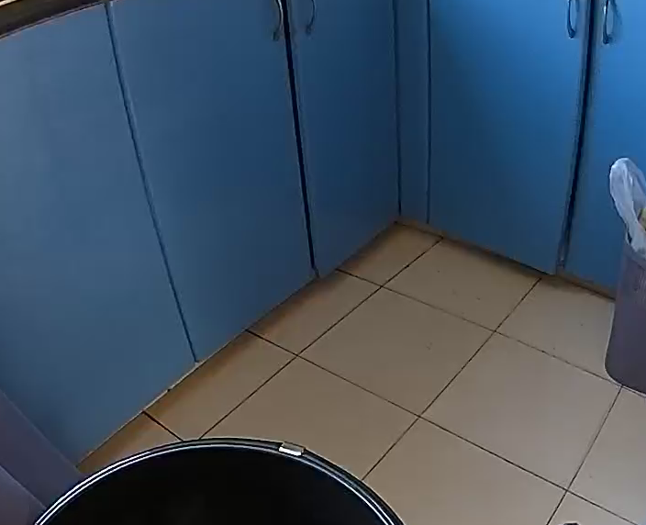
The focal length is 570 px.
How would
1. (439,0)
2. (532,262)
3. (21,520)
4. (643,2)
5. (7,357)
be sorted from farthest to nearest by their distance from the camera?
(532,262)
(439,0)
(643,2)
(7,357)
(21,520)

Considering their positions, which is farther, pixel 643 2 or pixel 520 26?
pixel 520 26

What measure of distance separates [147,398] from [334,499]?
2.716ft

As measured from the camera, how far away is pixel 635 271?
88.3 cm

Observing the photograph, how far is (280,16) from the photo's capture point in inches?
38.51

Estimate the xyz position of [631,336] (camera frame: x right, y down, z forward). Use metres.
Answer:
(0.579, 0.117, 0.943)

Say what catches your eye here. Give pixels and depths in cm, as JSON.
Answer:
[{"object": "pale floor tiles", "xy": [451, 403], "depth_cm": 99.0}, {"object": "blue cupboard doors", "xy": [174, 147], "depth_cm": 90.2}]

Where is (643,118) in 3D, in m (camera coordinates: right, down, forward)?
(0.613, -0.314, 0.961)

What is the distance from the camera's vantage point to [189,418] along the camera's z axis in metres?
1.013

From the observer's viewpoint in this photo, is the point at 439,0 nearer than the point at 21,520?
No

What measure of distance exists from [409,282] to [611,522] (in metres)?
0.738

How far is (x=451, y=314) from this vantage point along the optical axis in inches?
47.89

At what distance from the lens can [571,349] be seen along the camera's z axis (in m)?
1.089

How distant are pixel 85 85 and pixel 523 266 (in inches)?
42.40

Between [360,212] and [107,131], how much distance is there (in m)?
0.705

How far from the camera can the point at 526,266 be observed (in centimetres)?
136.0

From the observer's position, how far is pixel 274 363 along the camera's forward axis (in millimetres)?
1123

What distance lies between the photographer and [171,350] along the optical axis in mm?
1023
